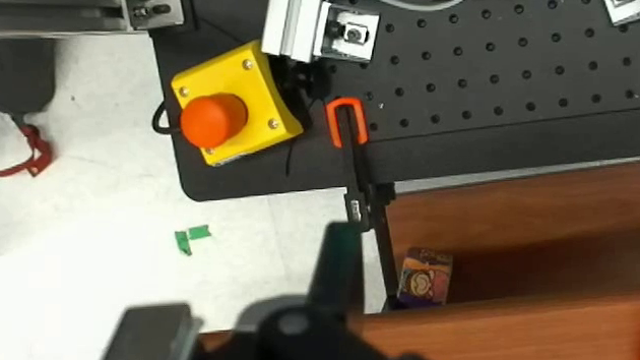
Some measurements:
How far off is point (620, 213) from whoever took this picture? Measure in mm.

Roughly 1049 mm from the viewpoint.

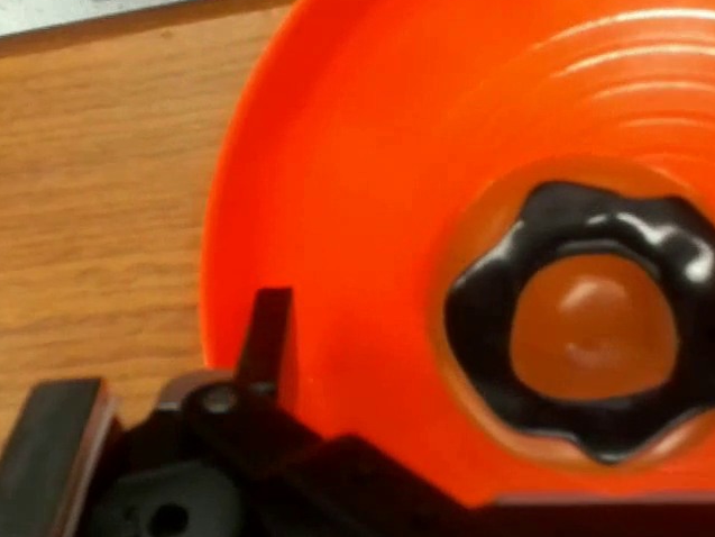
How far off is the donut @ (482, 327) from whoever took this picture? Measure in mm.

Roughly 157 mm from the viewpoint.

